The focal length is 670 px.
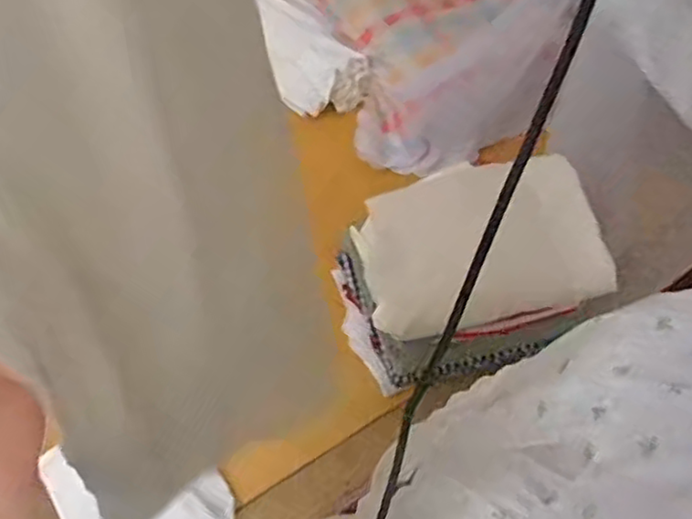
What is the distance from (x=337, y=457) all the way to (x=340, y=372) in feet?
0.362

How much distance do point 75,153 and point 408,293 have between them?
1.681 feet

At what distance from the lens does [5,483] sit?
0.302 metres

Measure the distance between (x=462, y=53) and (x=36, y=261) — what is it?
0.769 m

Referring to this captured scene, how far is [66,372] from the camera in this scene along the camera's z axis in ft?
1.012

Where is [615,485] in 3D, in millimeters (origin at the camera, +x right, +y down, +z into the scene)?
(95, 79, 234)

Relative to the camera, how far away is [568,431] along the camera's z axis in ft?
0.900

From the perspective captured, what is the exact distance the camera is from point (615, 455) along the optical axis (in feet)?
0.804

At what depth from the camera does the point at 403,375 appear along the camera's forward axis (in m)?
0.834

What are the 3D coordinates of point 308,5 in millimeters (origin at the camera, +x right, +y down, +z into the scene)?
(-66, -443, 1165)

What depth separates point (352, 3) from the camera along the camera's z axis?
1.088m

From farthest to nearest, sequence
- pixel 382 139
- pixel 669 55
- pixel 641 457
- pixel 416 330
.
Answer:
pixel 382 139, pixel 416 330, pixel 669 55, pixel 641 457

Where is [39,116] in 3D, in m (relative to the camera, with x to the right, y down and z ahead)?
(-0.125, -0.058, 0.271)

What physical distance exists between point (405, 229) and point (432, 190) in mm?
60

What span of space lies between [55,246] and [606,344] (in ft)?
0.781

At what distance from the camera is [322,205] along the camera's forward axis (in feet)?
3.166

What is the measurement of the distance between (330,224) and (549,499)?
726mm

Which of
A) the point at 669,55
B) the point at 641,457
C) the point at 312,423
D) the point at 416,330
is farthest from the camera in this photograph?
the point at 312,423

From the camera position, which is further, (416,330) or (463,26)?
(463,26)

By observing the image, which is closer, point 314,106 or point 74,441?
point 74,441

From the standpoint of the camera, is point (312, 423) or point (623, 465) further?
point (312, 423)

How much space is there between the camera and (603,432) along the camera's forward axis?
0.258 metres

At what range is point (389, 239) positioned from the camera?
2.529 ft
